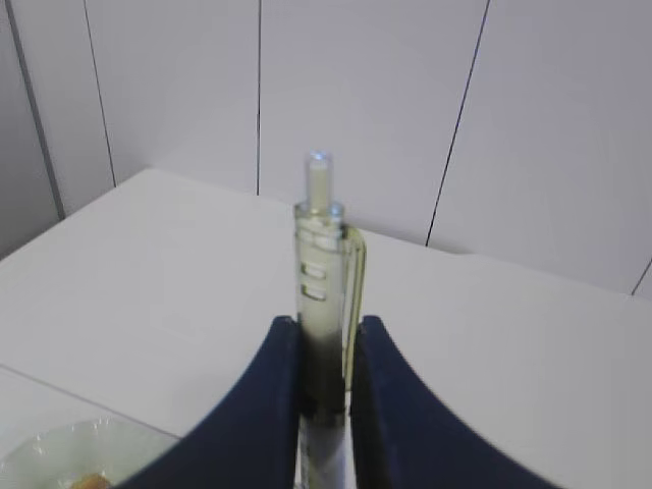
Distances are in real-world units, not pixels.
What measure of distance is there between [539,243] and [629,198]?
0.569ft

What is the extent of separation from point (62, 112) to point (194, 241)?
0.55m

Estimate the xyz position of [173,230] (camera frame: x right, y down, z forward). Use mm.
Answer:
(-316, 11, 1026)

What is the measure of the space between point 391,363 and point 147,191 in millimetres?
1142

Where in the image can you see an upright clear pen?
(323, 246)

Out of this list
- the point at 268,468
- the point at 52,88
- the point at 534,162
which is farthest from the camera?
the point at 52,88

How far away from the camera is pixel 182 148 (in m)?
1.17

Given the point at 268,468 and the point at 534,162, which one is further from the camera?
the point at 534,162

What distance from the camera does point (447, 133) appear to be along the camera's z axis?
92.7 cm

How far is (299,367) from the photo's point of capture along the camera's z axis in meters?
0.10

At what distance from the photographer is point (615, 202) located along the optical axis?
2.920 feet

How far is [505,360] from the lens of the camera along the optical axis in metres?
0.80

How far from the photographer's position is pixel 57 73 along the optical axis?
3.865 feet

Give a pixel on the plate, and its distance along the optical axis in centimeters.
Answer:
(62, 453), 58.1 centimeters

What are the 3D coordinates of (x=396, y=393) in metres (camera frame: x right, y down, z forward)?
(0.011, 0.028, 0.083)

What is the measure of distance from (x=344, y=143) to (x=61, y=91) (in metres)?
0.71

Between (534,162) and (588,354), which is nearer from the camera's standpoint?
(588,354)

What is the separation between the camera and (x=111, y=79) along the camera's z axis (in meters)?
1.13

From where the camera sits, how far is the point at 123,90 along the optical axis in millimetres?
1134
